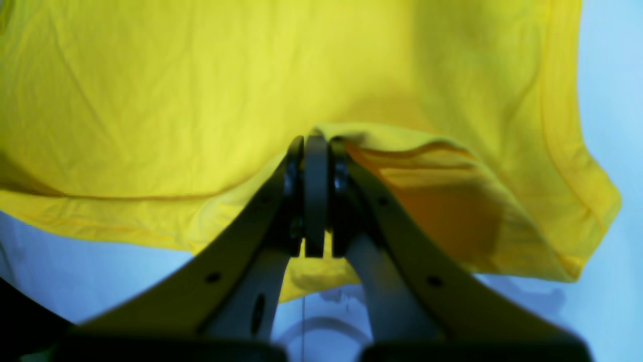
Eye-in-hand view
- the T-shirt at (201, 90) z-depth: 9.1in
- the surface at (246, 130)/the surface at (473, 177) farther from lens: the surface at (246, 130)
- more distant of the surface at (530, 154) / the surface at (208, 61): the surface at (208, 61)
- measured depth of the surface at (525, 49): 6.2in
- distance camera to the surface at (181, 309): 1.9in
